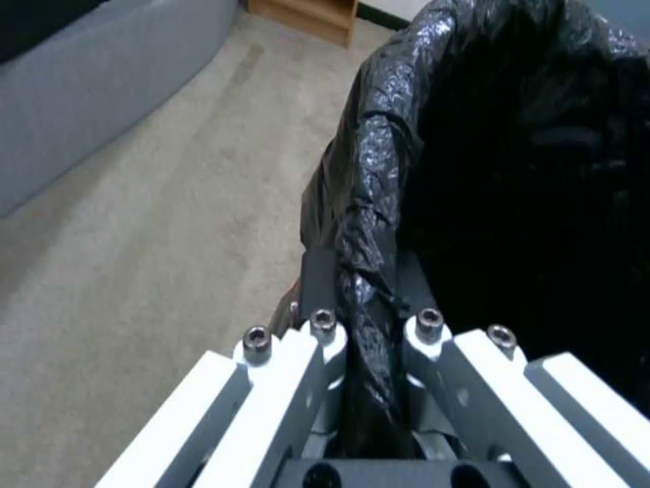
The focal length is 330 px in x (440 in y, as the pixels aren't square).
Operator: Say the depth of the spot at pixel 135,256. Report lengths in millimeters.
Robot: 558 mm
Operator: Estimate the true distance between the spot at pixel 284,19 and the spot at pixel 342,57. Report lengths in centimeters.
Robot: 25.1 cm
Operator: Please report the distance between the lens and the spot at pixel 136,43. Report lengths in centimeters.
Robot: 67.6 cm
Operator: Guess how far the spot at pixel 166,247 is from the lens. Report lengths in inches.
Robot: 23.0 in
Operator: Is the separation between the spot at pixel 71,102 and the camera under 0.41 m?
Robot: nope
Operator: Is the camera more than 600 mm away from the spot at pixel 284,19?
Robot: yep
